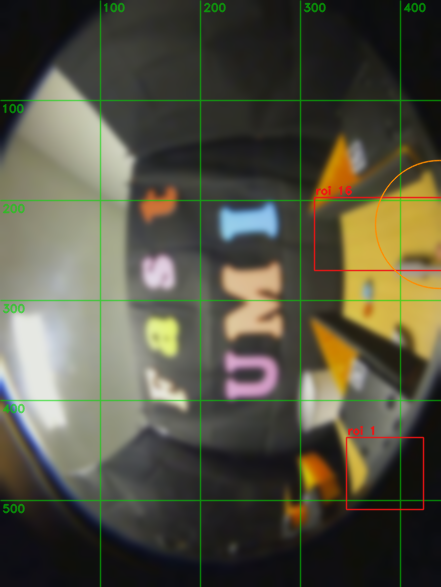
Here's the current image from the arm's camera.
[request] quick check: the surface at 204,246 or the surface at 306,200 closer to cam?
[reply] The surface at 306,200.
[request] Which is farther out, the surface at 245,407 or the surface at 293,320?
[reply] The surface at 245,407.
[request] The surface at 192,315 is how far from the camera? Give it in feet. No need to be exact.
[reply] 5 feet.
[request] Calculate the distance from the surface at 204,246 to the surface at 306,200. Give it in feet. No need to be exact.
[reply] 3 feet.
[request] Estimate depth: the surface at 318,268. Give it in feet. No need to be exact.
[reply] 3 feet.
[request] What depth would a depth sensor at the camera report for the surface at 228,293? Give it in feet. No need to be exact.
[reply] 4 feet.
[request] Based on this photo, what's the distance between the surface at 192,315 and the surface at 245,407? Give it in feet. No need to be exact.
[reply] 3 feet.
